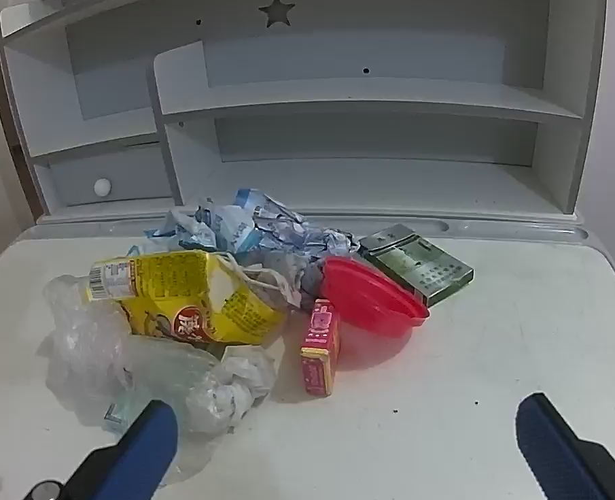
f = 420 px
(1) Is the spot at pixel (319, 203) out past 0.8 m from the camera? Return a boolean.
Solution: False
(2) Tell me the distance between the camera and the spot at pixel (93, 128). In meters, please.
Solution: 0.558 m.
(3) Distance from camera to the spot at pixel (535, 316): does it exceed 0.6 m? Return a boolean.
Solution: False
(4) What's the depth of the spot at pixel (249, 330) in this frame? In meters, please.
Solution: 0.277 m.
